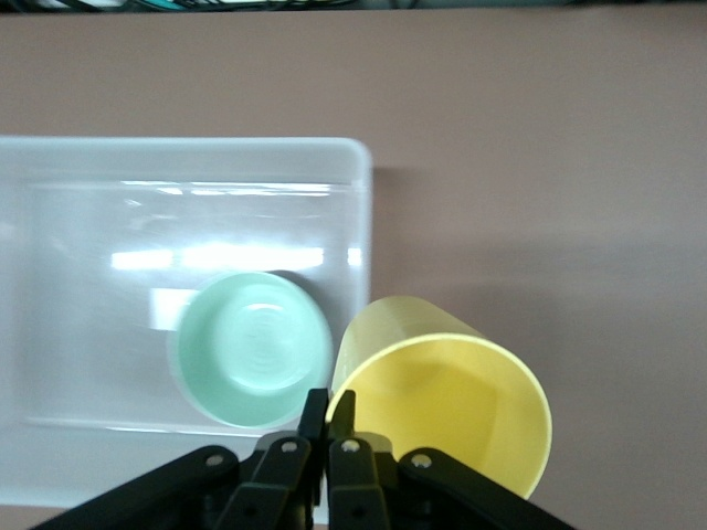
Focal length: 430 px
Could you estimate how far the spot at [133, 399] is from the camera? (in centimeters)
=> approx. 36.9 cm
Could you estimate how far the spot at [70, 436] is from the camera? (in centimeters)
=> approx. 36.2 cm
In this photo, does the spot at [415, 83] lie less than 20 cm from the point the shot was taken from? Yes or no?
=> no
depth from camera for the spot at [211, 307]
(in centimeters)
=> approx. 35.6 cm
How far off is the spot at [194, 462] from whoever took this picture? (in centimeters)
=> approx. 10.9 cm
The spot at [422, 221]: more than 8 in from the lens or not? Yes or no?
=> yes
